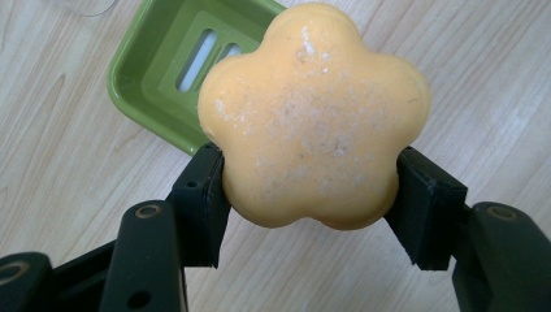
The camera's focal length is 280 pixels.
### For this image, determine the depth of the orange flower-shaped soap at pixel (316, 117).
6.4 centimeters

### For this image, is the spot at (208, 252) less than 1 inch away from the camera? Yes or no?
no

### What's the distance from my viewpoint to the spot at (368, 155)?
6.7 centimeters

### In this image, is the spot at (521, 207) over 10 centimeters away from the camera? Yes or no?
yes

